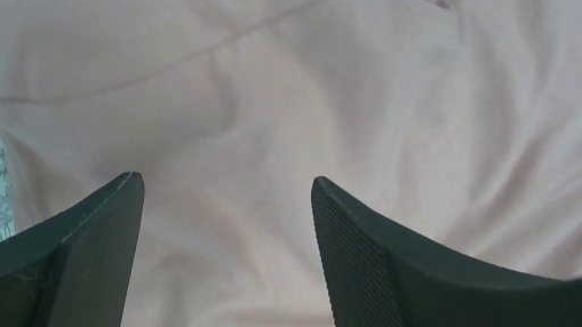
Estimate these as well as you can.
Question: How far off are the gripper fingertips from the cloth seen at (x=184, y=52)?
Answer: 6.7 cm.

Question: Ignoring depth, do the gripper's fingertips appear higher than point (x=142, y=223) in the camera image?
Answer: Yes.

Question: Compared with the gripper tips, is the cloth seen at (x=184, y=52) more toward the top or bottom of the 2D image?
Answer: Top.

